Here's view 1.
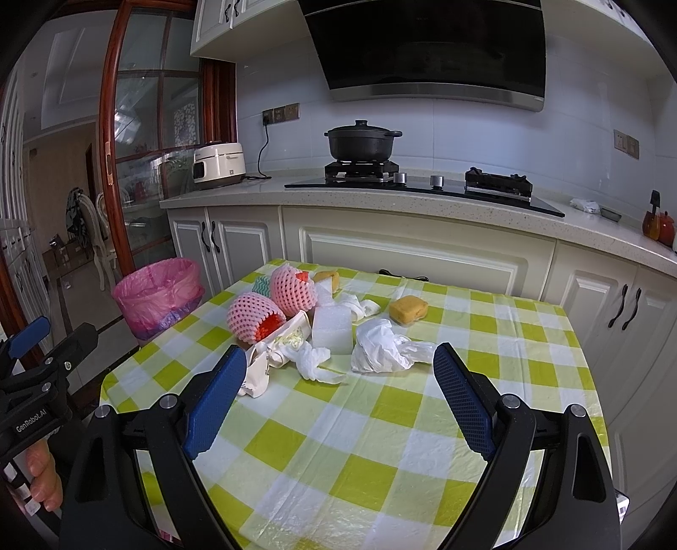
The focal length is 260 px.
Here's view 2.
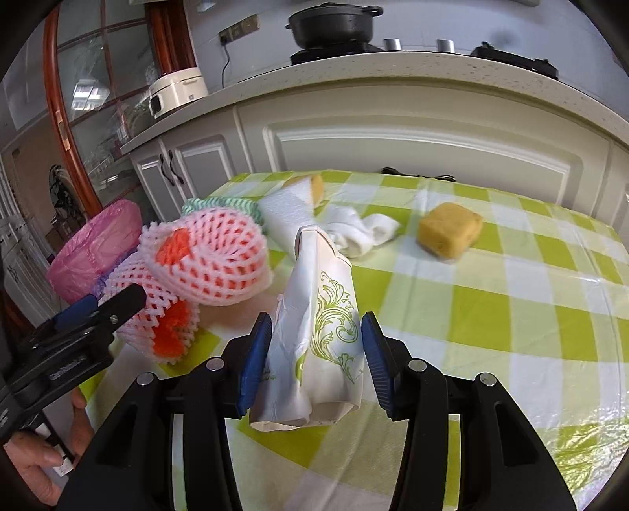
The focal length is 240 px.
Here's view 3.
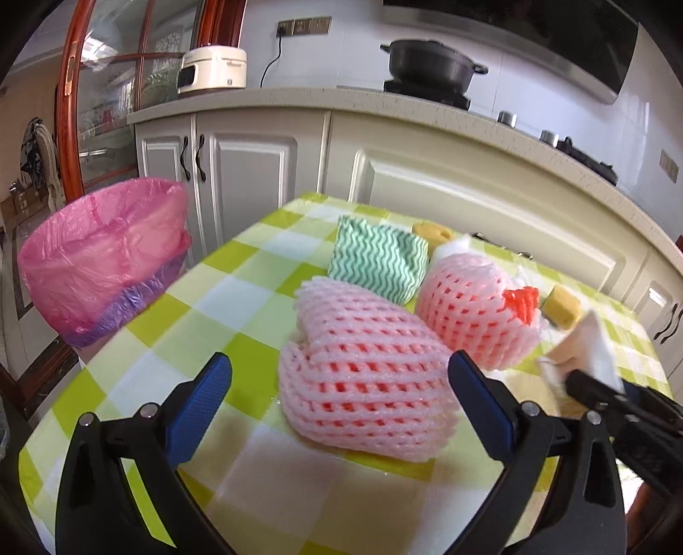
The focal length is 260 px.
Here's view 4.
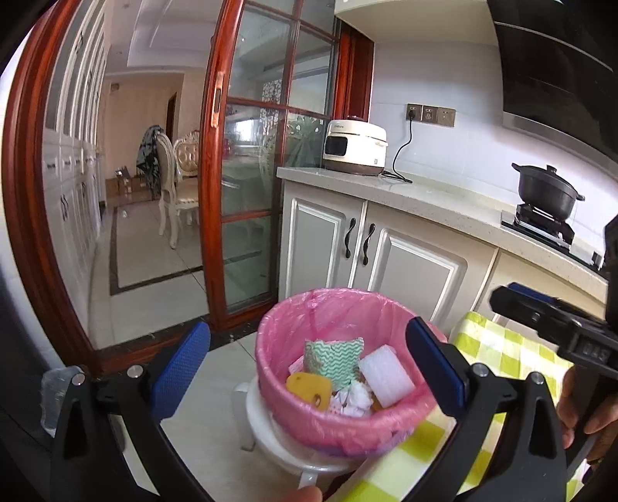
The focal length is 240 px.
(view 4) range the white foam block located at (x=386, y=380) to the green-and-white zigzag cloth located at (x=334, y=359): 7.8 cm.
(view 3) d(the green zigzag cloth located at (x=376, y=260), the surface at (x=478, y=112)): 89.5 cm.
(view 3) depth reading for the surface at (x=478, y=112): 70.9 cm.
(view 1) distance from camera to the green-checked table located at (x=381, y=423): 28.1 cm.
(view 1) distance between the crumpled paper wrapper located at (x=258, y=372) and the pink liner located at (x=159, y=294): 31.0 cm.
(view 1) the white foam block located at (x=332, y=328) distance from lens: 38.4 cm.
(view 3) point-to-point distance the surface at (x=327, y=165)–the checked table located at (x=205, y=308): 37.2 cm.
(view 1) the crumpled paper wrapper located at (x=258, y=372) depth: 31.3 cm.
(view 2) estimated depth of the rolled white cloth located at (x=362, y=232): 21.0 cm.
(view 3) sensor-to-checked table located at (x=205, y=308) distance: 21.4 cm.
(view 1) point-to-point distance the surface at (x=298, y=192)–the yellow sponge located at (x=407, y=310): 42.0 cm.
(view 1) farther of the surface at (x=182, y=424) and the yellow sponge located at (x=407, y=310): The yellow sponge located at (x=407, y=310).
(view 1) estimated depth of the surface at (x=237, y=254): 91.7 cm.
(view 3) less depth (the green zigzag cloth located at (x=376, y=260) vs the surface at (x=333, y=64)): The green zigzag cloth located at (x=376, y=260).
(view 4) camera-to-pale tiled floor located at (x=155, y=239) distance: 208.0 cm.
